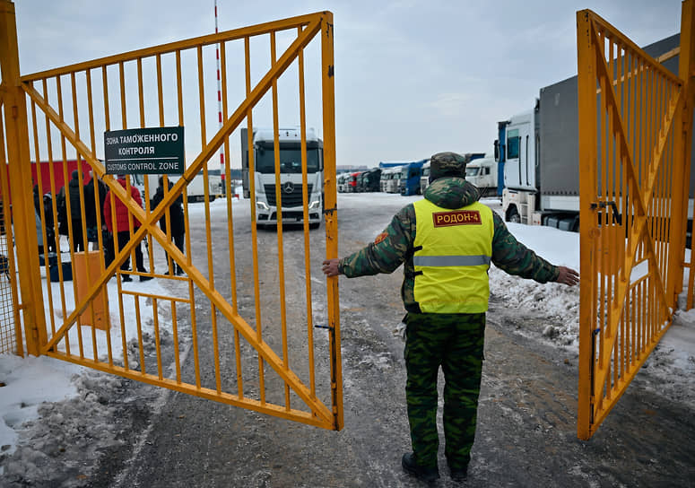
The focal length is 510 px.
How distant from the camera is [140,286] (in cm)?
795

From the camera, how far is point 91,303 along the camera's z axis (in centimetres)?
410

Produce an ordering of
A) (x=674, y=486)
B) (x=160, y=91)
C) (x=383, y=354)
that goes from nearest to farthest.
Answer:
1. (x=674, y=486)
2. (x=160, y=91)
3. (x=383, y=354)

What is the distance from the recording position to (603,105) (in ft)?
11.1

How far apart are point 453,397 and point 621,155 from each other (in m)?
2.36

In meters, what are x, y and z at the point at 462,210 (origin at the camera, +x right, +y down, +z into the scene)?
(0.63, -0.19, 2.79)

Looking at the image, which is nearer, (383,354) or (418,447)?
(418,447)

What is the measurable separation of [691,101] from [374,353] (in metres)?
4.23

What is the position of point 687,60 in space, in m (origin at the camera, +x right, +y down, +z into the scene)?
(3.44, -1.86, 5.12)

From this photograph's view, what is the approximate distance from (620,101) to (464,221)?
6.70 feet

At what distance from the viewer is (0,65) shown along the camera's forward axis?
4188 mm

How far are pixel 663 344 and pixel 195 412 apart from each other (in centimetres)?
434

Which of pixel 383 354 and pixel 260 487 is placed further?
pixel 383 354

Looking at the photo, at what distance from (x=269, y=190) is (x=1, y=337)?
11294 millimetres

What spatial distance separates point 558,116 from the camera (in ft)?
39.9

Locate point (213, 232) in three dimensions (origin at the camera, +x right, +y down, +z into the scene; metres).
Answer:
(-4.36, -0.37, 16.50)

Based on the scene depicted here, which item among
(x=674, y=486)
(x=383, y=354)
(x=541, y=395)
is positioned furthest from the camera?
(x=383, y=354)

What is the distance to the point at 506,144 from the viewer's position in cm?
1549

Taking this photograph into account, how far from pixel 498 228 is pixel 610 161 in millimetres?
1173

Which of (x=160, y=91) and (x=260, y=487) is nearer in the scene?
(x=260, y=487)

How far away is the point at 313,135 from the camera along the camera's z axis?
660 inches

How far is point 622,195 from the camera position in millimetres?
3941

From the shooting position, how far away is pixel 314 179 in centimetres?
1587
